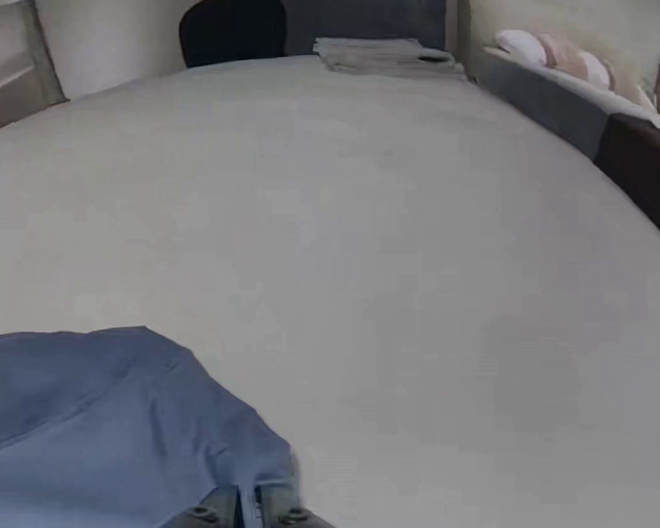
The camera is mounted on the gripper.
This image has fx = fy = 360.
### Can you tell me whether the point at (468,451) or the point at (162,234) is closer to the camera?
the point at (468,451)

### The point at (369,144) is how far from the camera (millimetres)?
376 millimetres

### Of the point at (395,423) and the point at (440,348), which lies nearer to the camera?
the point at (395,423)

### Is the camera closer to the point at (333,348) than to the point at (268,226)?
yes

